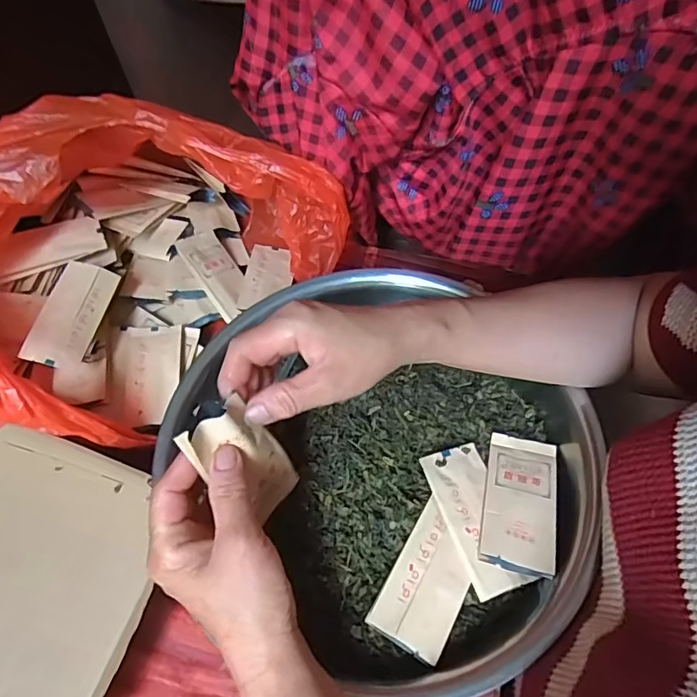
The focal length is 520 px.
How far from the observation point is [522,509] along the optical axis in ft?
1.261

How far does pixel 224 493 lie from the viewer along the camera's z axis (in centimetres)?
29.6

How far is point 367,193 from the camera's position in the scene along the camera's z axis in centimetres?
56.4

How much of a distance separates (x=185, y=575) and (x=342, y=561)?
13.1 cm

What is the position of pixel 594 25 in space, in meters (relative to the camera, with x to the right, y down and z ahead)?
(0.184, -0.241, 0.385)

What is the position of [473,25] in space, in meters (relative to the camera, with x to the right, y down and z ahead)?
(0.102, -0.266, 0.424)

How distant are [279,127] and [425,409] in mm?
331

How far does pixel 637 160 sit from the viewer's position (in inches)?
17.35

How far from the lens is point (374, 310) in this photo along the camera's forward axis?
13.47 inches

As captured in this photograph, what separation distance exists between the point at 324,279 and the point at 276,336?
180 mm

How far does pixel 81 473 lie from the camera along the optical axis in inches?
19.39

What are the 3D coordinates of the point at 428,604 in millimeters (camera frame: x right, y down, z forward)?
(55, 177, 357)

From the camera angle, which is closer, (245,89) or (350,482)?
(350,482)

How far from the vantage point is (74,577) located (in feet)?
1.482

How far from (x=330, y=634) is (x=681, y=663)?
8.28 inches

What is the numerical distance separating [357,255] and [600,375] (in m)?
0.323

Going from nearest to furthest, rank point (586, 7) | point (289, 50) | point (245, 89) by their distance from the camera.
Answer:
point (586, 7) → point (289, 50) → point (245, 89)

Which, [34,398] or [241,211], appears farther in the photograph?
[241,211]

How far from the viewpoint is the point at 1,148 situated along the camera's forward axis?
1.416ft

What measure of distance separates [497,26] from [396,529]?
41.0 centimetres

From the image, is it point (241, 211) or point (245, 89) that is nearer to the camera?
point (245, 89)

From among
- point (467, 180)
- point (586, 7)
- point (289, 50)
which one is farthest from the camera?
point (467, 180)

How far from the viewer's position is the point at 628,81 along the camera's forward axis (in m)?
0.405
